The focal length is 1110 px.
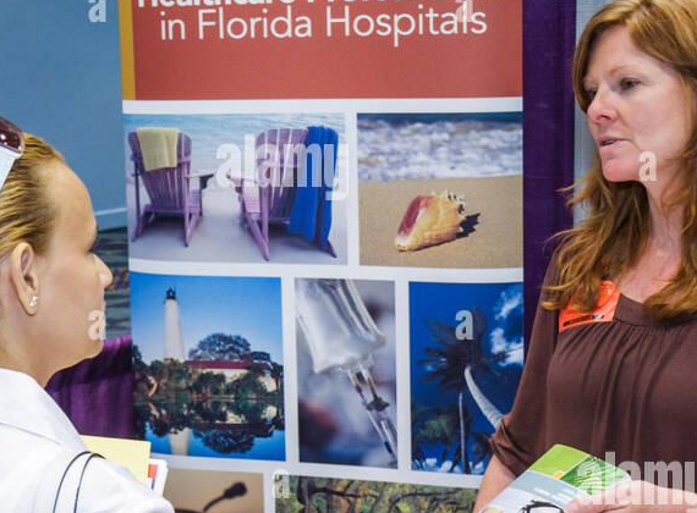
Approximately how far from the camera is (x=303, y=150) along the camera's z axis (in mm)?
3231

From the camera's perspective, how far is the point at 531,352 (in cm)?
225

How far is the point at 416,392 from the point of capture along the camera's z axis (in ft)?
10.8

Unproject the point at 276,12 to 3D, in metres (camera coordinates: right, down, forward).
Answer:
(-0.21, -0.71, 3.19)

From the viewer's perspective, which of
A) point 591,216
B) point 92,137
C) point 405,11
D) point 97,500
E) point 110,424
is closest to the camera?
point 97,500

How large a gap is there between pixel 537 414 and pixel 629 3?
0.81m

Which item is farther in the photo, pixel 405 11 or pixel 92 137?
pixel 92 137

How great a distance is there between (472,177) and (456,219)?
126 mm

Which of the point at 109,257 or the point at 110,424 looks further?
the point at 109,257

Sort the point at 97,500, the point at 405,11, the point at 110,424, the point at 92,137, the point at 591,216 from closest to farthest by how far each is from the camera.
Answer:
the point at 97,500 → the point at 591,216 → the point at 405,11 → the point at 110,424 → the point at 92,137

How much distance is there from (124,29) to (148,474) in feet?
5.84

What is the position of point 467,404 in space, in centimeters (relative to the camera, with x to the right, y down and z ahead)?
(34, 43, 326)

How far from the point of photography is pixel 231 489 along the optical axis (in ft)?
11.4

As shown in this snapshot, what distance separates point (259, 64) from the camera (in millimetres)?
3216

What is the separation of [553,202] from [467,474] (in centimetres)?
84

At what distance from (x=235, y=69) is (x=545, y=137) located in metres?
0.91

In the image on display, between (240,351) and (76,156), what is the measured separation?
5915 mm

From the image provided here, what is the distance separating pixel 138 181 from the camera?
132 inches

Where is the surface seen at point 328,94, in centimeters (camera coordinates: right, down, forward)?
(-6, -47, 319)

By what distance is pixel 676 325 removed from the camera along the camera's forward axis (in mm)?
1993

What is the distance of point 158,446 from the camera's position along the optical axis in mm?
3510

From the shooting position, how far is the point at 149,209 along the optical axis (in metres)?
3.36

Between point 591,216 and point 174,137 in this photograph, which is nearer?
point 591,216
